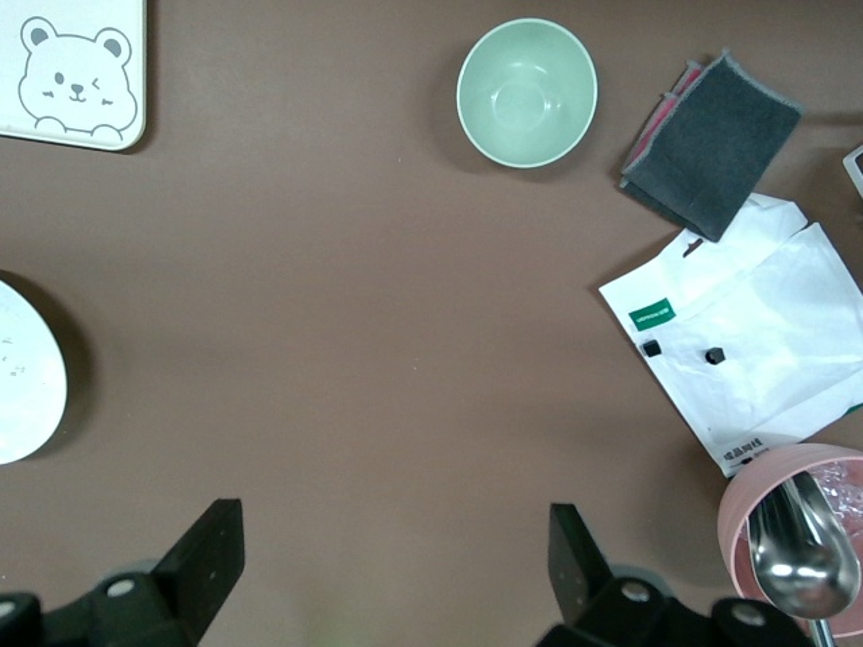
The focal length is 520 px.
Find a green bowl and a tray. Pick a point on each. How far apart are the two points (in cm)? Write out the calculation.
Green bowl: at (526, 95), depth ≈ 48.3 cm
Tray: at (73, 73), depth ≈ 50.1 cm
Gap in the image plane ≈ 43.6 cm
Depth gap = 50.1 − 48.3 = 1.8 cm
Total distance = √(gap in the image plane² + depth gap²) = √(43.6² + 1.8²) = 43.6 cm
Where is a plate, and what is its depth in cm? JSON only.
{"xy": [31, 360], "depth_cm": 56.4}
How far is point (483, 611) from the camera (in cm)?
63.3
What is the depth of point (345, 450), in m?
0.589
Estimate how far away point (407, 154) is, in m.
0.512
